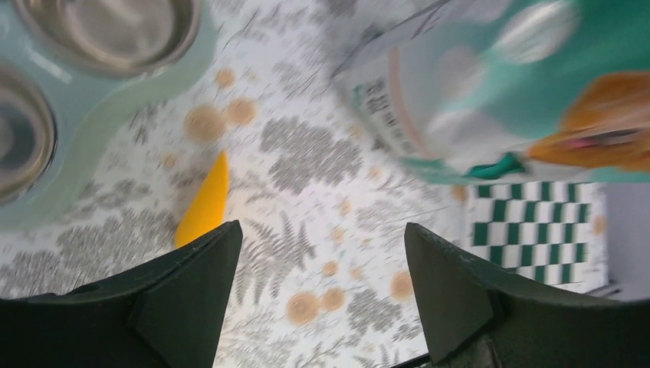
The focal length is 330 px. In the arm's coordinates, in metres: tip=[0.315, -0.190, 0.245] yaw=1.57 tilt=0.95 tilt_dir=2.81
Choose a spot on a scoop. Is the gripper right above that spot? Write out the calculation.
Scoop: pixel (206, 211)
Going straight down, the gripper lands at: (236, 205)
Offset right in the picture ≈ -0.035 m
Offset up in the picture ≈ -0.002 m
Picture right, in the arm's axes = (cos(yaw), sin(yaw)) = (cos(1.57), sin(1.57)) = (0.001, 1.000)
Picture up, in the arm's axes = (-sin(yaw), cos(yaw)) = (-1.000, 0.001)
Move = offset right · picture right + offset up · picture up = -0.035 · (0.001, 1.000) + (-0.002) · (-1.000, 0.001) = (0.002, -0.035) m
Target = tip + move = (0.315, -0.190) + (0.002, -0.035) = (0.317, -0.225) m
Distance to move = √(0.002² + (-0.035)²) = 0.035 m
Lined up (within 0.02 m)? 0.035 ≥ 0.02, so no
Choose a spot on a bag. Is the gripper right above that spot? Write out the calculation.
Bag: pixel (497, 88)
Going straight down, the gripper lands at: (236, 205)
Offset right in the picture ≈ 0.149 m
Offset up in the picture ≈ 0.090 m
Picture right, in the arm's axes = (cos(yaw), sin(yaw)) = (cos(1.57), sin(1.57)) = (0.001, 1.000)
Picture up, in the arm's axes = (-sin(yaw), cos(yaw)) = (-1.000, 0.001)
Move = offset right · picture right + offset up · picture up = 0.149 · (0.001, 1.000) + 0.090 · (-1.000, 0.001) = (-0.090, 0.149) m
Target = tip + move = (0.315, -0.190) + (-0.090, 0.149) = (0.225, -0.041) m
Distance to move = √((-0.090)² + 0.149²) = 0.174 m
Lined up (within 0.02 m)? 0.174 ≥ 0.02, so no
